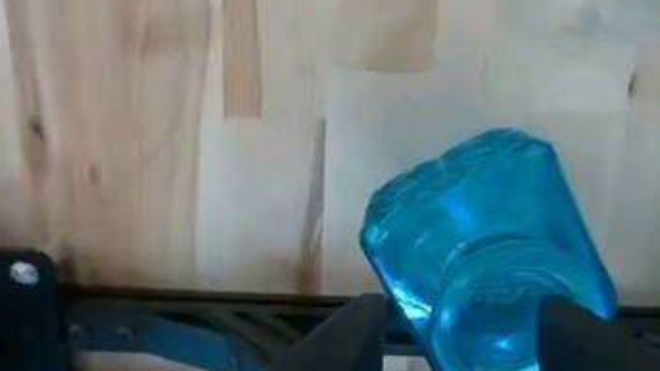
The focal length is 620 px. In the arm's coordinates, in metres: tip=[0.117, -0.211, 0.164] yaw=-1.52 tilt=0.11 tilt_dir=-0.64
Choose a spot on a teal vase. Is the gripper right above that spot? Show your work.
Teal vase: pixel (478, 272)
Spot straight below the gripper: (432, 218)
Gap right in the image ≈ 0.011 m
Gap up in the image ≈ -0.010 m
Image right, in the arm's axes = (cos(yaw), sin(yaw)) = (cos(-1.52), sin(-1.52)) = (0.051, -0.999)
Image up, in the arm's axes = (-sin(yaw), cos(yaw)) = (0.999, 0.051)
Move = gap right × image right + gap up × image up = 0.011 × (0.051, -0.999) + (-0.010) × (0.999, 0.051) = (-0.009, -0.011) m
Target = tip + move = (0.117, -0.211) + (-0.009, -0.011) = (0.108, -0.222) m
Distance to move = √((-0.009)² + (-0.011)²) = 0.014 m
Lined up (within 0.02 m)? 0.014 < 0.02, so yes
